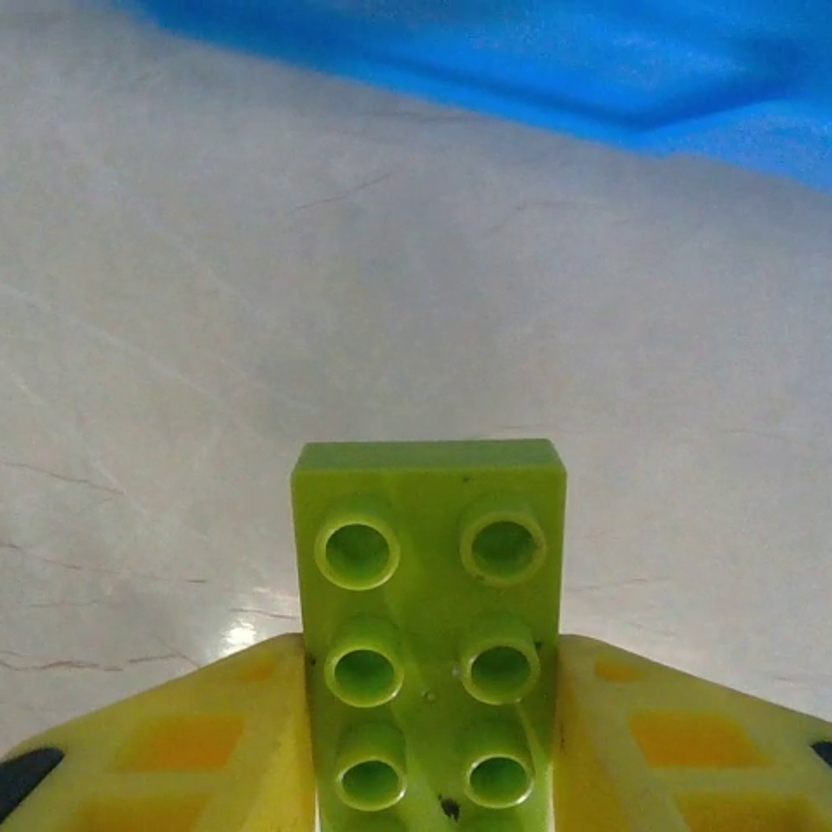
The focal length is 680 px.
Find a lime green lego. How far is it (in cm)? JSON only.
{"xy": [427, 538], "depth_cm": 7.9}
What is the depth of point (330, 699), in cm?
8.3
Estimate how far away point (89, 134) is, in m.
0.113
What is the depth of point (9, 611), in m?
0.134
